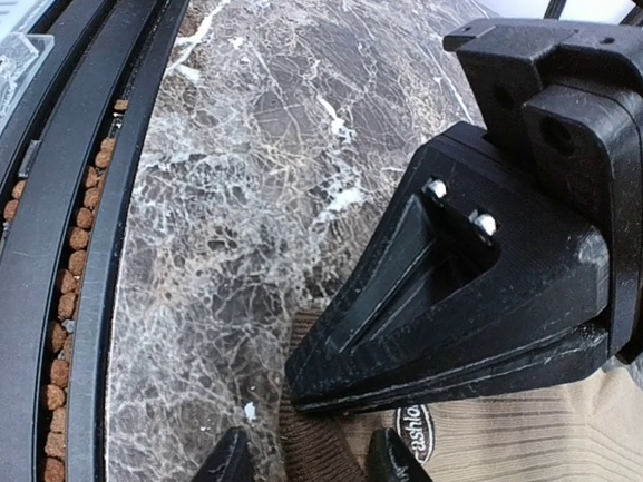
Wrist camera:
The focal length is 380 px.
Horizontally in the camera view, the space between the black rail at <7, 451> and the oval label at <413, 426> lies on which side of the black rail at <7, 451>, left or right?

Right

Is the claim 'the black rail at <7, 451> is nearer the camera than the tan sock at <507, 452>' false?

No

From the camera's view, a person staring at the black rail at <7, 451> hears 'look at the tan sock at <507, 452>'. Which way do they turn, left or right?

Right

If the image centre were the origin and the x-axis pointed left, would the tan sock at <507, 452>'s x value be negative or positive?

Negative

